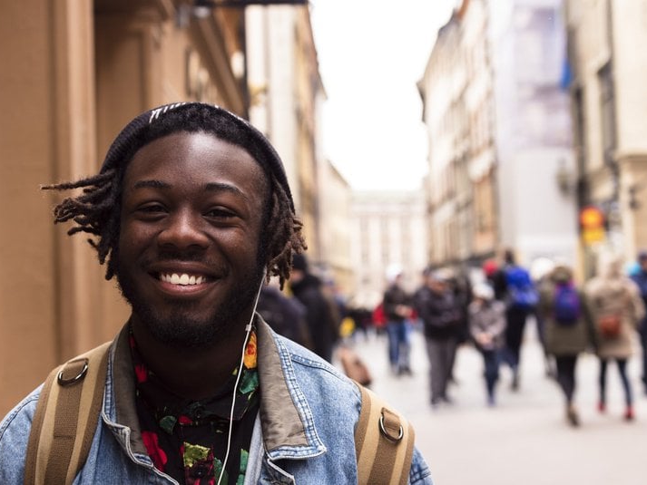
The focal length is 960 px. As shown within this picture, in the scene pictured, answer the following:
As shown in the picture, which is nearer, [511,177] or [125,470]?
[125,470]

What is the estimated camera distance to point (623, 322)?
10.0m

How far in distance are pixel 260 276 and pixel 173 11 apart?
7.24 metres

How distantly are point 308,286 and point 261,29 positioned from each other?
2606cm

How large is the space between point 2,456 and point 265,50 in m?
34.2

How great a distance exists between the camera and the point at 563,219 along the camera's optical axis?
101ft

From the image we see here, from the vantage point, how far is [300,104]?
4332 centimetres

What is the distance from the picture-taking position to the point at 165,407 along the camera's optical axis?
67.4 inches

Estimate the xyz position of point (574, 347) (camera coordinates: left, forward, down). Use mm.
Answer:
(-2644, 10021, 1107)

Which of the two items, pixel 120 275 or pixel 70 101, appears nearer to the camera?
pixel 120 275

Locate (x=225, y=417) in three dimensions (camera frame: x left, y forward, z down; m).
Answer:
(0.18, 1.71, 0.31)

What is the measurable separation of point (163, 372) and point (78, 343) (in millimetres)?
3482

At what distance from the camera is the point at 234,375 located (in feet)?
5.80

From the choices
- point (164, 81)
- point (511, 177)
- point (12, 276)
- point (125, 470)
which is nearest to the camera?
point (125, 470)

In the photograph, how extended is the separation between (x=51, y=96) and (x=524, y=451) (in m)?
5.34

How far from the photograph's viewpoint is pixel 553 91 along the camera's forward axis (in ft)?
105

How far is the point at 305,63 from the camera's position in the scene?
51.1 m

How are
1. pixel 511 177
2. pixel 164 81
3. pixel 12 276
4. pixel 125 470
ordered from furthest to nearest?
1. pixel 511 177
2. pixel 164 81
3. pixel 12 276
4. pixel 125 470

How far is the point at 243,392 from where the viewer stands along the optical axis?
1.77 m

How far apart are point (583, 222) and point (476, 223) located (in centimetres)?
2066

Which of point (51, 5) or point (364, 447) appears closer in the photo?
point (364, 447)

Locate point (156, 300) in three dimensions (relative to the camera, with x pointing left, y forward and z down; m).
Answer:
(0.30, 1.70, 0.10)

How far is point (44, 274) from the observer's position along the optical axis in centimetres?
493
